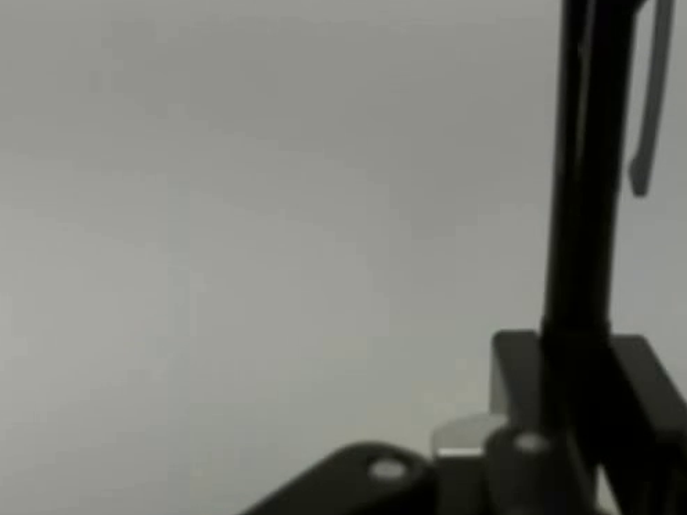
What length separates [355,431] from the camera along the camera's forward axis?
33.7 cm

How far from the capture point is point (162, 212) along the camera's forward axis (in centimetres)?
32.2

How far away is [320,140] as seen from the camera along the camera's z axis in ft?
1.045

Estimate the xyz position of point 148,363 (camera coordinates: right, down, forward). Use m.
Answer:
(-0.063, 0.034, 0.332)

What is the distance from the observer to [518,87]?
0.316 meters

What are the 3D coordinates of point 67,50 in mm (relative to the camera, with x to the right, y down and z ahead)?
(-83, -62, 312)

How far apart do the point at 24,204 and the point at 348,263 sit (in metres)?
0.102

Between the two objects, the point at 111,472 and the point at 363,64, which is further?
the point at 111,472

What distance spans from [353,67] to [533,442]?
207mm

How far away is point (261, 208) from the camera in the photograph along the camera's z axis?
32.2cm

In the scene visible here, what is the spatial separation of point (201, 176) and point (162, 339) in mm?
55

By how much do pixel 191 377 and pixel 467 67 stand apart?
13.3 centimetres

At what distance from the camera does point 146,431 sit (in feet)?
1.103

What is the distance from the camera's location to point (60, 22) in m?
0.310

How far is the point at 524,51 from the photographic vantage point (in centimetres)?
31.4

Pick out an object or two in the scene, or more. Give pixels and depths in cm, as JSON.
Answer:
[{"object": "pen", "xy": [592, 144], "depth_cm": 14.9}]

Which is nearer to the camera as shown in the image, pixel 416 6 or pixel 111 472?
pixel 416 6
